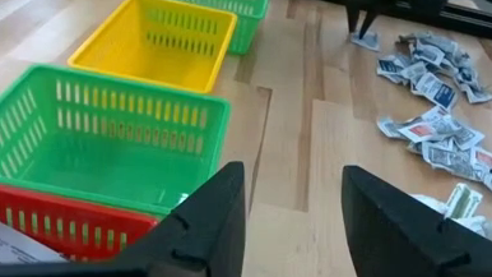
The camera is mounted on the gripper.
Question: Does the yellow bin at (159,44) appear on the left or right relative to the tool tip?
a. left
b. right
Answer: a

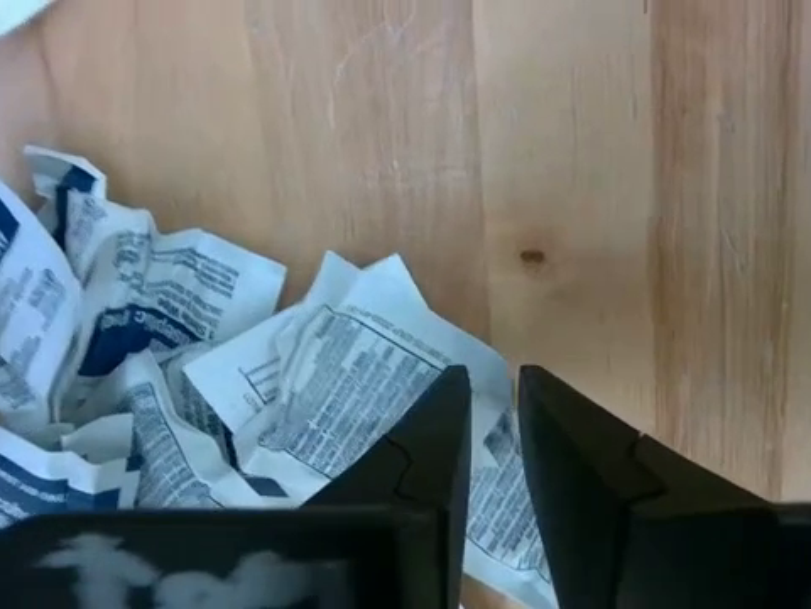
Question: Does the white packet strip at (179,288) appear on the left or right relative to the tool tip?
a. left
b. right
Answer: a

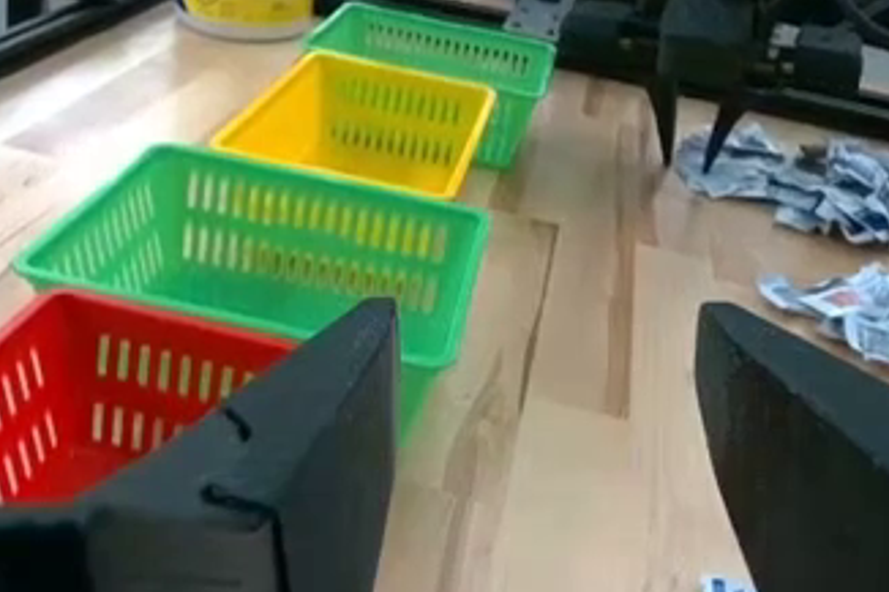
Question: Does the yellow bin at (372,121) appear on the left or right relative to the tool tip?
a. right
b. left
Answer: b

